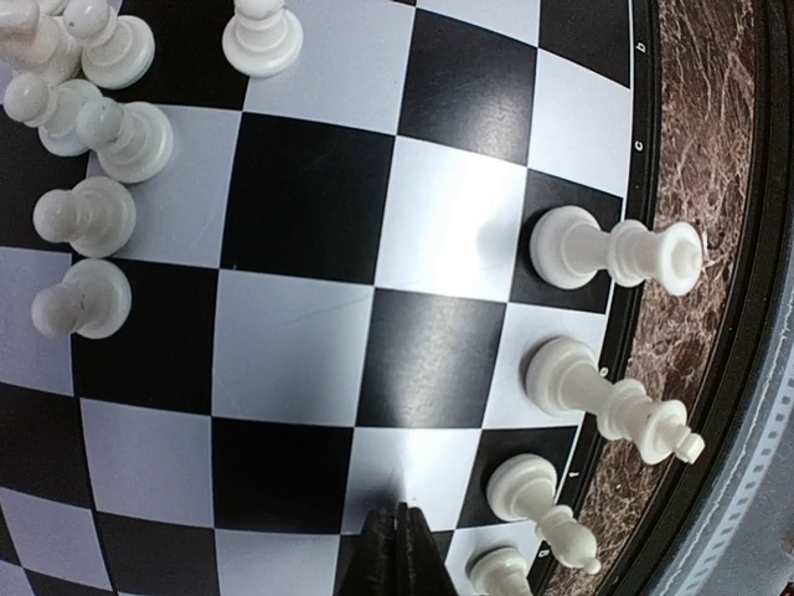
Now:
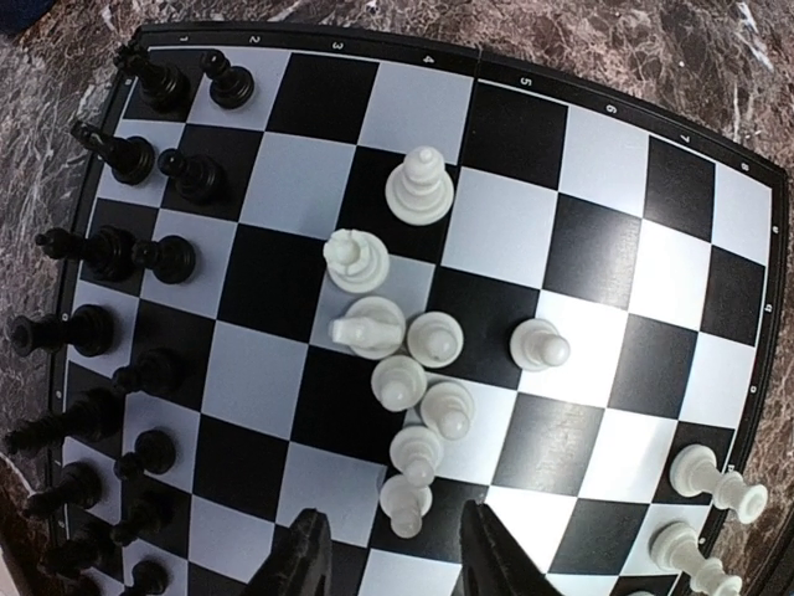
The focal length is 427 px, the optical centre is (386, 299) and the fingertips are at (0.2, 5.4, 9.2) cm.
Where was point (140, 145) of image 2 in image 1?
out of view
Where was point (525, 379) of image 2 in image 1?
[253, 91]
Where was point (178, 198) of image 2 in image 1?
out of view
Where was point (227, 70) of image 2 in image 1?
out of view
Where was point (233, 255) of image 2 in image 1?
out of view
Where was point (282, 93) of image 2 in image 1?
out of view
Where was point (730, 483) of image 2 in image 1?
[629, 236]
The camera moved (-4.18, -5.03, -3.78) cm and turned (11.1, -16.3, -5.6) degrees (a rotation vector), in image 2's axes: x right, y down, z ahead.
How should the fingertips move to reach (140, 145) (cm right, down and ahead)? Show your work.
Same point in image 1: out of view, so can't triangulate
Depth by eye: about 12.4 cm
Right of the camera: about -8.5 cm
Down from the camera: about -5.3 cm
From the fingertips = (right, down, depth) - fingertips = (-8.5, -5.3, 12.4) - (0.2, 5.4, 9.2) = (-8.7, -10.7, 3.2) cm
Between the fingers? no
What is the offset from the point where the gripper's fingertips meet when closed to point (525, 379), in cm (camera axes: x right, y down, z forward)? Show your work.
Same point in image 1: (253, 91)
Lens distortion: too large to triangulate
Depth by eye: about 12.3 cm
Right of the camera: about 4.2 cm
Down from the camera: about 2.4 cm
From the fingertips = (right, down, depth) - fingertips = (4.2, 2.4, 12.3) - (0.2, 5.4, 9.2) = (4.0, -3.0, 3.1) cm
Between the fingers? no
